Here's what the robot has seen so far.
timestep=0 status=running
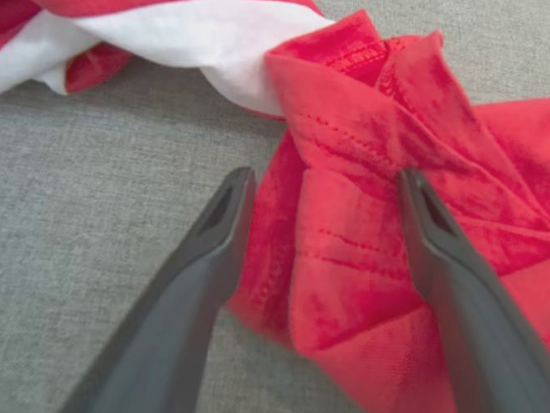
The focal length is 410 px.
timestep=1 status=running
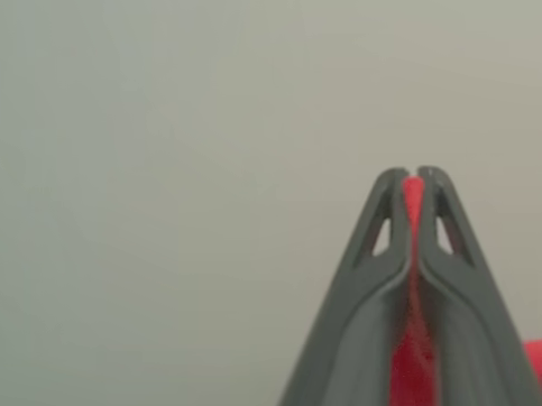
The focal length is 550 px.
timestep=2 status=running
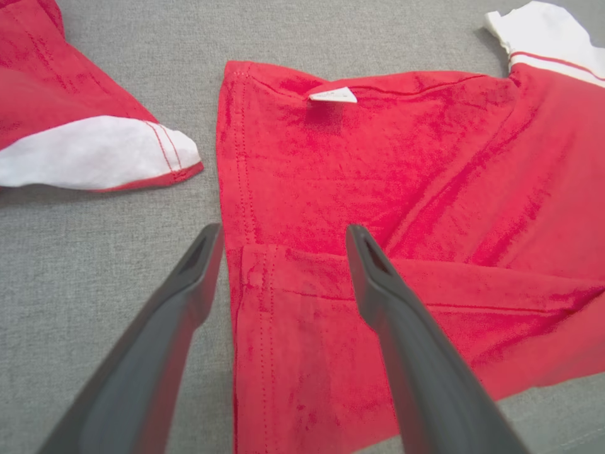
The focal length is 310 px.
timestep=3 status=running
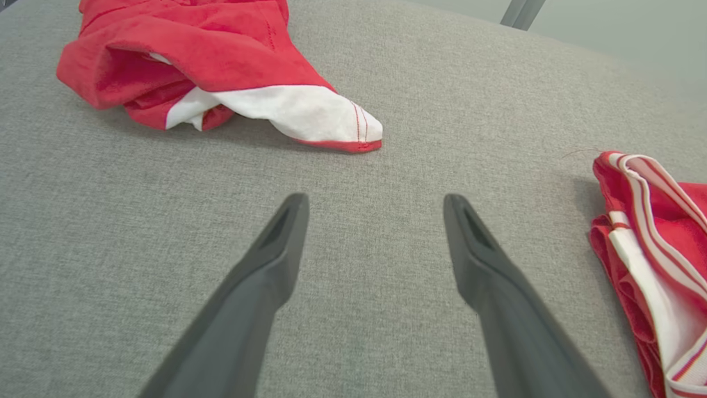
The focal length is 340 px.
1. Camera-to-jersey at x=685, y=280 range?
Roughly 188 millimetres
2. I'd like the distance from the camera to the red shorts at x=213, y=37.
Roughly 185 millimetres
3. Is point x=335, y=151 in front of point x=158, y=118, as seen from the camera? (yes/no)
No
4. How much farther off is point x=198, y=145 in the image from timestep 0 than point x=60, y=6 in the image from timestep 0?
Roughly 45 millimetres
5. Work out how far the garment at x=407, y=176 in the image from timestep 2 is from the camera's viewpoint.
Roughly 202 millimetres
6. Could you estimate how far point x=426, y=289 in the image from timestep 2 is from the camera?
Roughly 170 millimetres
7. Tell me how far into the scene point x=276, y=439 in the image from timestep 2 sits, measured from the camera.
Roughly 142 millimetres
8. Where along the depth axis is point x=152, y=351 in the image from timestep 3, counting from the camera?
Roughly 163 millimetres
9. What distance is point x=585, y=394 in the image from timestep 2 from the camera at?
Roughly 200 millimetres
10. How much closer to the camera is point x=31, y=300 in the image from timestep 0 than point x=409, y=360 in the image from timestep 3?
58 millimetres
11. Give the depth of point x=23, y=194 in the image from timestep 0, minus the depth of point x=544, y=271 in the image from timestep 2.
-74 millimetres
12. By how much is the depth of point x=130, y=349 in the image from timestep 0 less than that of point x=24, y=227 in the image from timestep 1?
338 millimetres
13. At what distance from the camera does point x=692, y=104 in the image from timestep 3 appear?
Roughly 389 millimetres
